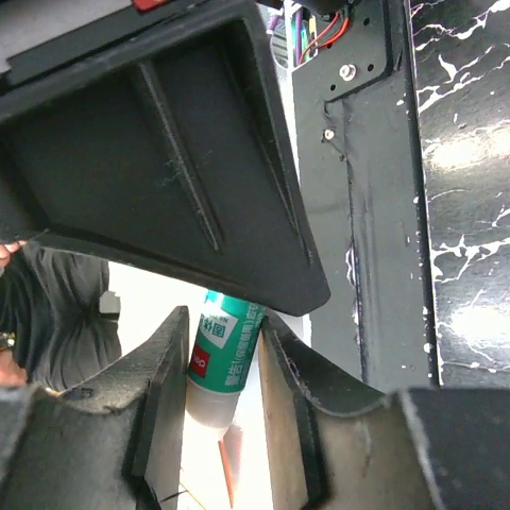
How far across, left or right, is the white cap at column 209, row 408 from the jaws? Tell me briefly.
Best guess: 0.2 inches left.
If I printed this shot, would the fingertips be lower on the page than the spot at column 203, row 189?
Yes.
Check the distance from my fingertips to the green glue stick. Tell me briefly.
Close to 1.1 inches.
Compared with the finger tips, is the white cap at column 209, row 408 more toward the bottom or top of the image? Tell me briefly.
The white cap at column 209, row 408 is closer to the bottom edge than the finger tips.
